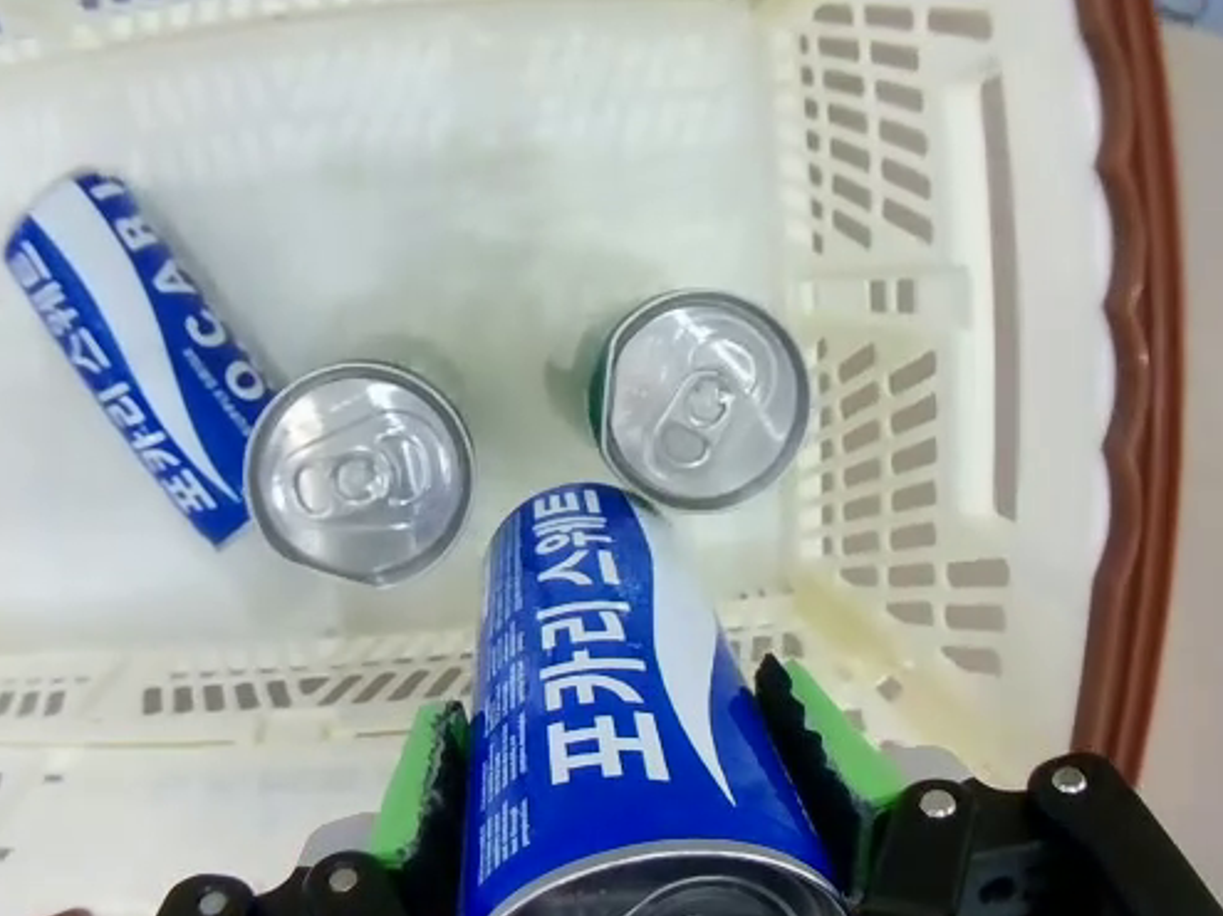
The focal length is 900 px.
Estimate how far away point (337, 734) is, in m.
0.253
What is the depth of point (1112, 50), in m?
0.131
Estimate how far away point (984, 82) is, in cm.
17.8
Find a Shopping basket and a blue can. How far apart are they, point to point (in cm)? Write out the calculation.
Shopping basket: at (956, 323), depth: about 20.9 cm
Blue can: at (620, 805), depth: about 10.1 cm
Offset across the image: about 11.9 cm
Depth offset = 20.9 - 10.1 = 10.8 cm
Straight-line distance = sqrt(offset across the image^2 + depth offset^2) = sqrt(11.9^2 + 10.8^2) = 16.1 cm
